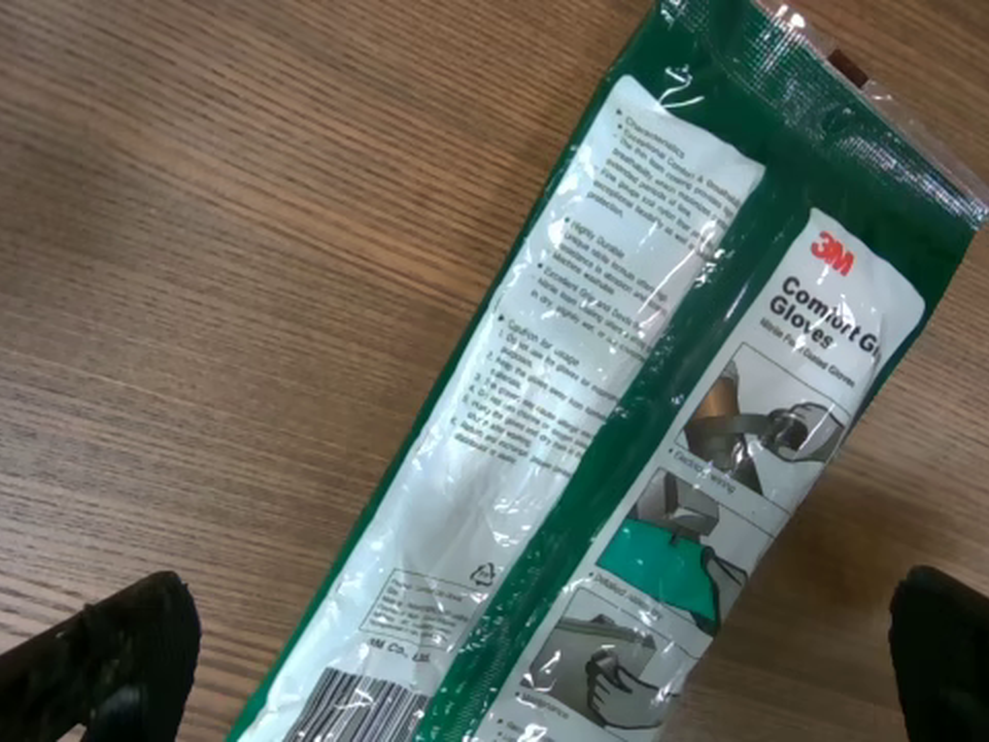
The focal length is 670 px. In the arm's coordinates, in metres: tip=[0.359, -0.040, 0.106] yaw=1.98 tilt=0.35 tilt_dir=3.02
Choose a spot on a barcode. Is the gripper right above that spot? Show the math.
Barcode: at (363, 710)
Going straight down, the gripper lands at: (477, 431)
Error right in the image ≈ -0.036 m
Error up in the image ≈ -0.087 m
Image right, in the arm's axes = (cos(yaw), sin(yaw)) = (cos(1.98), sin(1.98)) = (-0.398, 0.917)
Image up, in the arm's axes = (-sin(yaw), cos(yaw)) = (-0.917, -0.398)
Move = error right × image right + error up × image up = -0.036 × (-0.398, 0.917) + (-0.087) × (-0.917, -0.398) = (0.094, 0.002) m
New position = tip + move = (0.359, -0.040) + (0.094, 0.002) = (0.453, -0.038) m
Length of the move = √(0.094² + 0.002²) = 0.094 m
Lined up (within 0.02 m)? 0.094 ≥ 0.02, so no
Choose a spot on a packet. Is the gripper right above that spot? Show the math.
Packet: at (757, 219)
Going straight down, the gripper lands at: (477, 431)
Error right in the image ≈ 0.084 m
Error up in the image ≈ 0.064 m
Image right, in the arm's axes = (cos(yaw), sin(yaw)) = (cos(1.98), sin(1.98)) = (-0.398, 0.917)
Image up, in the arm's axes = (-sin(yaw), cos(yaw)) = (-0.917, -0.398)
Move = error right × image right + error up × image up = 0.084 × (-0.398, 0.917) + 0.064 × (-0.917, -0.398) = (-0.092, 0.052) m
New position = tip + move = (0.359, -0.040) + (-0.092, 0.052) = (0.267, 0.012) m
Length of the move = √((-0.092)² + 0.052²) = 0.106 m
Lined up (within 0.02 m)? 0.106 ≥ 0.02, so no
